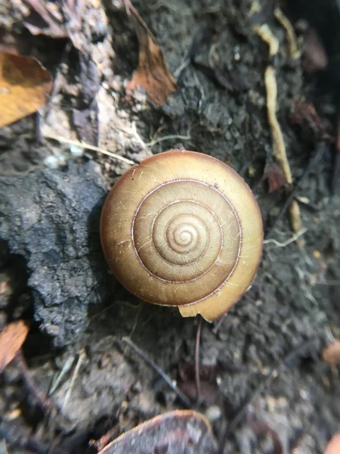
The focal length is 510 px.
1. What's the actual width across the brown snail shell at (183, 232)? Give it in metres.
0.018 metres
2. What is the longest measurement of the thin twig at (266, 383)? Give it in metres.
0.018 metres
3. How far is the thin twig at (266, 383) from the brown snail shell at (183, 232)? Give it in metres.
0.024 metres
